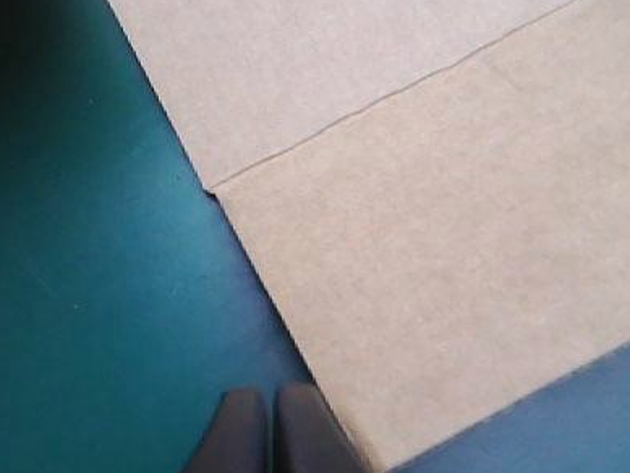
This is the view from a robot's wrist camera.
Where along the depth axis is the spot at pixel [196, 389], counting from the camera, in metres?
roughly 0.202 m
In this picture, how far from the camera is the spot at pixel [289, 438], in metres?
roughly 0.098 m
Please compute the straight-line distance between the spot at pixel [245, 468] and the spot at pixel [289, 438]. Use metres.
roughly 0.009 m
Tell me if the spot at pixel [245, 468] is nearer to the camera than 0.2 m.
yes
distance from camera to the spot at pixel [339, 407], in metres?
roughly 0.196 m
